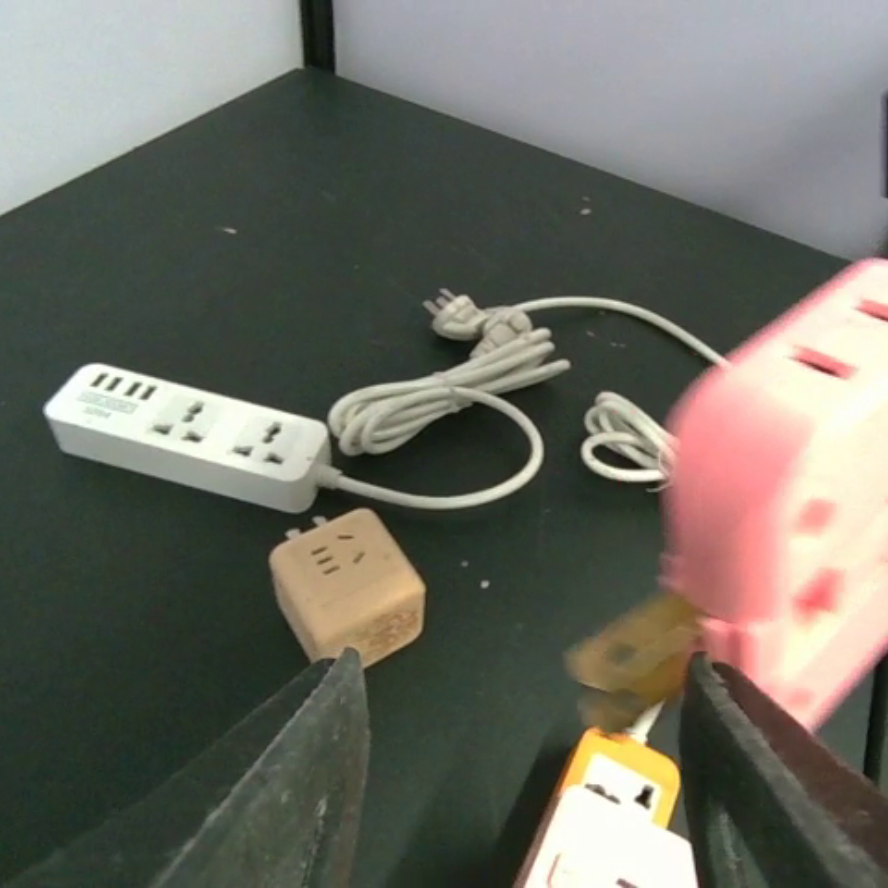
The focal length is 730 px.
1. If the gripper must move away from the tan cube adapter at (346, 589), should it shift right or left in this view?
right
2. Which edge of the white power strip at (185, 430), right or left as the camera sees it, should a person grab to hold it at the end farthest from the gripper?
left
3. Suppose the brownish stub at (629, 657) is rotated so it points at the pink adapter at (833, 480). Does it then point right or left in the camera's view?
right
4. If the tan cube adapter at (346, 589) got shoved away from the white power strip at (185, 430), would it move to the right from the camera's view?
yes
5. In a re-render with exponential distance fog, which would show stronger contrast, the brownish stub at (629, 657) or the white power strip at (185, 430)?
the brownish stub
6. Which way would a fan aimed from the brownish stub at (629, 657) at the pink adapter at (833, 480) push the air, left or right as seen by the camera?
right
